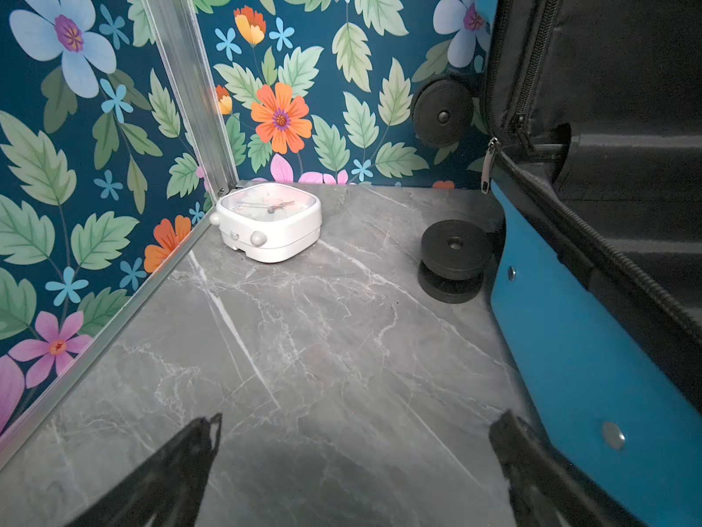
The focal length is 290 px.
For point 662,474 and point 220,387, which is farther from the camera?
point 220,387

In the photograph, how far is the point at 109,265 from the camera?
1.075 ft

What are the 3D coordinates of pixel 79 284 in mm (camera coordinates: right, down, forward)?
(-267, 20, 301)

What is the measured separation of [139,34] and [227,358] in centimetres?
36.4

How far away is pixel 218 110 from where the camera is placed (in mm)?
449

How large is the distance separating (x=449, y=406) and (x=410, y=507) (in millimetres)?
60

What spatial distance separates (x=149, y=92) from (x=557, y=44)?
0.427 metres

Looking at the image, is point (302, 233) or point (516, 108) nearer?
point (516, 108)

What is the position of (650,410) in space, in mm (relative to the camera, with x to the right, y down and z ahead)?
(111, 51, 105)

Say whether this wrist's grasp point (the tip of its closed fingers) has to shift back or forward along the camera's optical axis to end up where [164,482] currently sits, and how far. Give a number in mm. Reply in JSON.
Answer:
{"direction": "back", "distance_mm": 21}

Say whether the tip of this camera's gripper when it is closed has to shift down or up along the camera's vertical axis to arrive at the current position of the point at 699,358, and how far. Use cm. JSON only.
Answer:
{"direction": "up", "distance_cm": 2.5}

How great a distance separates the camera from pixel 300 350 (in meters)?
0.232

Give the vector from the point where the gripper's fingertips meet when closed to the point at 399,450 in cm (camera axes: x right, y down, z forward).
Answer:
(2.7, 5.3, 8.1)

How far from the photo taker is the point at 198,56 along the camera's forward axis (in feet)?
1.332

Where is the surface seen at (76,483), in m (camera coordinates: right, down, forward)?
(-0.159, 0.119, 0.175)

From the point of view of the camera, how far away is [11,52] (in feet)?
0.800

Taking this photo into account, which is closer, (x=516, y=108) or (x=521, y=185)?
(x=521, y=185)

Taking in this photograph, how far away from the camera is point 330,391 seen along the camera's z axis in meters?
0.206

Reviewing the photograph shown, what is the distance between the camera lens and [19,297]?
0.258 m

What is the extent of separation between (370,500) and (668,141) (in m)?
0.335

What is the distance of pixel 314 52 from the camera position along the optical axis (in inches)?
15.03

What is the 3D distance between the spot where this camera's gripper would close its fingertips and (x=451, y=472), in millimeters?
108

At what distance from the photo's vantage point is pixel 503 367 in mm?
210

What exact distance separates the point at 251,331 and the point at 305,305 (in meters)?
0.049

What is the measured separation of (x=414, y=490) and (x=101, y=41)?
1.517 feet

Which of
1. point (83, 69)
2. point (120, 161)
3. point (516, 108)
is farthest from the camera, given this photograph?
point (120, 161)

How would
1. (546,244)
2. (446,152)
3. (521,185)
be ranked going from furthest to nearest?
1. (446,152)
2. (521,185)
3. (546,244)
